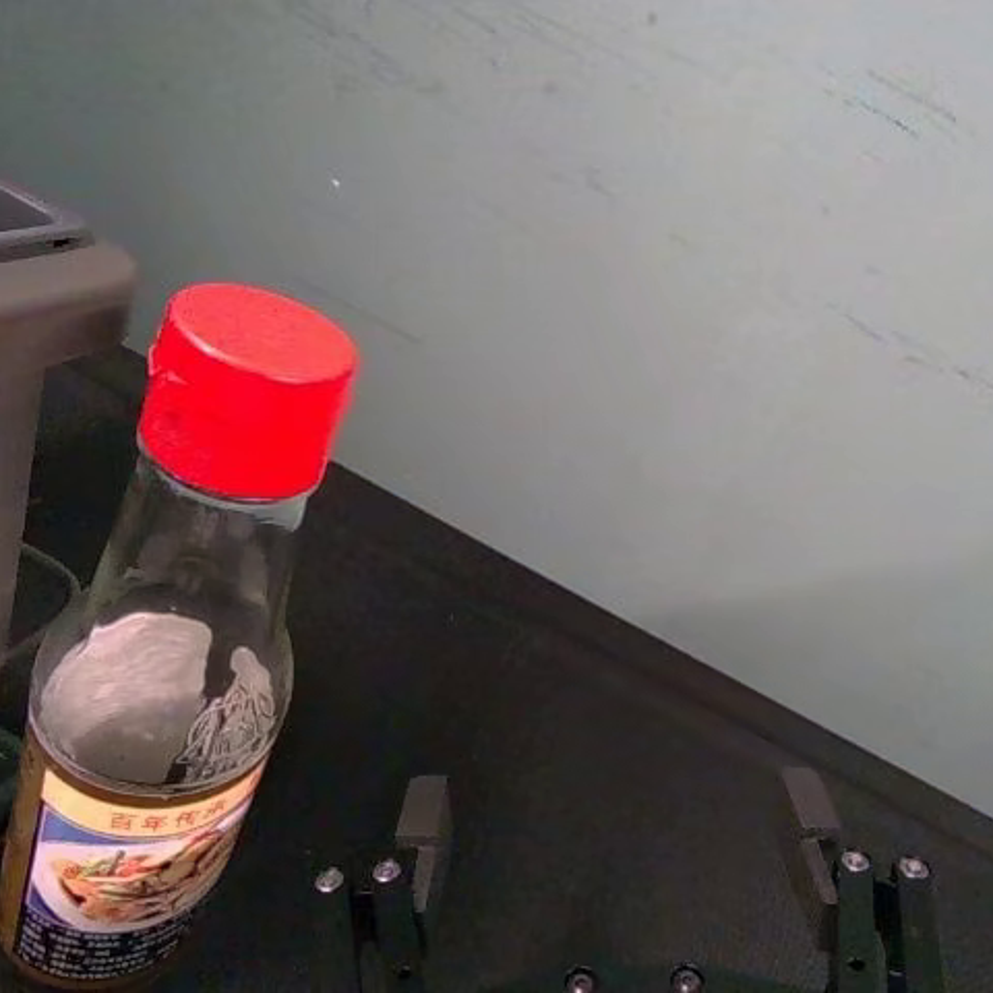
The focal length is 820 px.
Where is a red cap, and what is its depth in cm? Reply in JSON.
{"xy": [253, 371], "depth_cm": 11.9}
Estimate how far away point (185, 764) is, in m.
0.152
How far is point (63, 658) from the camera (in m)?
0.150
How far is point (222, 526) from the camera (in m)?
0.135
